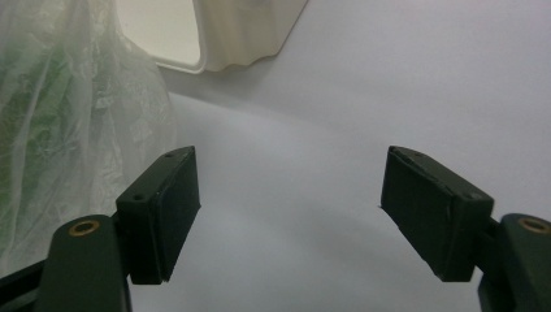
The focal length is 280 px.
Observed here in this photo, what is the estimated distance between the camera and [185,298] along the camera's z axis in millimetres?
143

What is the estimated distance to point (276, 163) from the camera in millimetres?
167

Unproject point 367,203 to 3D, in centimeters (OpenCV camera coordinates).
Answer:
(4.9, 2.5, 14.9)

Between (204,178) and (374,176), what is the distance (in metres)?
0.10

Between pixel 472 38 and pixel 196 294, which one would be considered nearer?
pixel 196 294

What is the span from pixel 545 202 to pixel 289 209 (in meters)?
0.12

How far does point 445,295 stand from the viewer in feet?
0.41

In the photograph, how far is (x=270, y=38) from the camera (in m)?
0.19

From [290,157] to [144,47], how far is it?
0.525 feet

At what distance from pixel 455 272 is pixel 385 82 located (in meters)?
0.14

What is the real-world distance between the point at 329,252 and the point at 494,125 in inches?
4.60

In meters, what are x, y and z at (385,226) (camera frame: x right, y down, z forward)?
(0.056, 0.036, 0.142)

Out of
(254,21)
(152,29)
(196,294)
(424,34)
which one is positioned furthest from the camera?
(152,29)

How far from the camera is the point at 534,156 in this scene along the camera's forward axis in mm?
146

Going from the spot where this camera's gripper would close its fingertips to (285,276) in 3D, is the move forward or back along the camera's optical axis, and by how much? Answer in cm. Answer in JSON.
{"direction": "forward", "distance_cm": 2.8}

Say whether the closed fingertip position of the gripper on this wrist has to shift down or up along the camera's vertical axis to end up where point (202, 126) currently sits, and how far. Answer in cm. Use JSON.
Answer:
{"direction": "up", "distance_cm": 2.6}

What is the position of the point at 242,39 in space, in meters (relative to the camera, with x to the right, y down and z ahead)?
(-0.020, -0.072, 0.176)

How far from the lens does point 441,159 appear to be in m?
0.15

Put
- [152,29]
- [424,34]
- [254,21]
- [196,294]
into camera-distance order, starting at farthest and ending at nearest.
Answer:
[152,29]
[424,34]
[254,21]
[196,294]

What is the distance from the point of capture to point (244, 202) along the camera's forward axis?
16.0 centimetres

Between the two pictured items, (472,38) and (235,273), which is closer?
(235,273)

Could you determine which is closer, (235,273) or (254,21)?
(235,273)

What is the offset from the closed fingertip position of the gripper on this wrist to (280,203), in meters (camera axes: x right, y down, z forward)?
(-0.006, 0.020, 0.044)

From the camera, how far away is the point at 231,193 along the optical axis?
16.3 centimetres

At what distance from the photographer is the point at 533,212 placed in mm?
135

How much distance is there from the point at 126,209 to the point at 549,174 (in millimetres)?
188

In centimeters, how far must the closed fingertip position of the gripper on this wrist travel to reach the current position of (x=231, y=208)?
6.2
